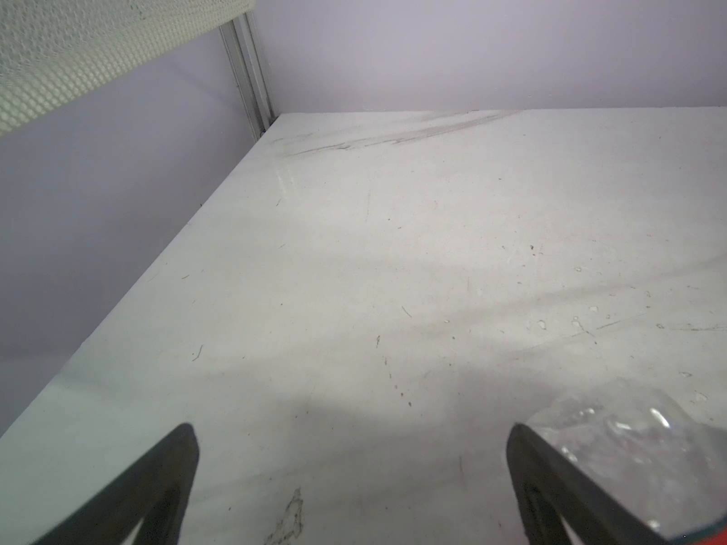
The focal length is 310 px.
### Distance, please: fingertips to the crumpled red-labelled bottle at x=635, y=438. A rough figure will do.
0.14 metres

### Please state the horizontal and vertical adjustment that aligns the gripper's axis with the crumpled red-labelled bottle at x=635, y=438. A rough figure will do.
right by 0.13 metres, then down by 0.04 metres

